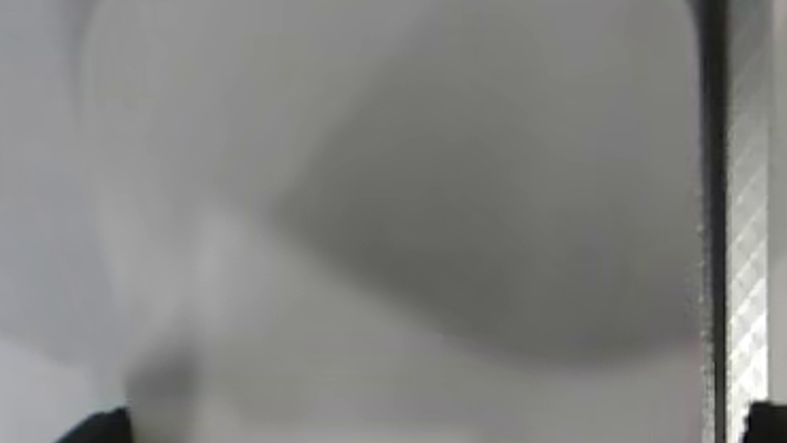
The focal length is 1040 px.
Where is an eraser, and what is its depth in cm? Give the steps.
Pixel: (405, 318)
Opposite edges: (130, 354), (700, 354)
Span in pixels = 700 - 130 = 570 px
Physical span ~ 5.9 cm
Distance = focal length * physical span / span in pixels = 1040 * 5.9 / 570 = 10.8 cm
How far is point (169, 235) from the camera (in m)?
0.106
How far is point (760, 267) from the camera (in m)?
0.142
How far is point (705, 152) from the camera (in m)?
0.134
